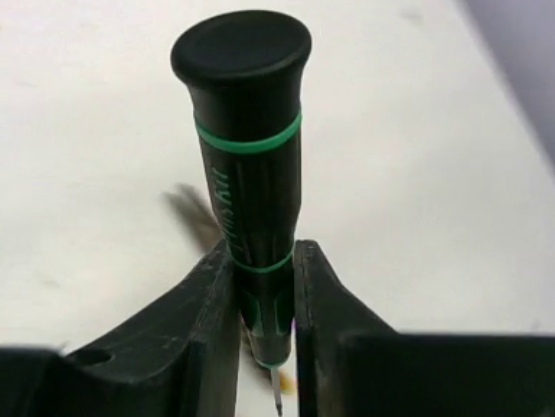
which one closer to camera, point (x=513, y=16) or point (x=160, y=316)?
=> point (x=160, y=316)
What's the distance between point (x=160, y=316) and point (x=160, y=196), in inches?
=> 12 in
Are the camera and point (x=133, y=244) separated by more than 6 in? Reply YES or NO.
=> YES
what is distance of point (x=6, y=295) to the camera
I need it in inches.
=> 13 in
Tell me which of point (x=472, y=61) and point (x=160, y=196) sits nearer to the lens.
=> point (x=160, y=196)
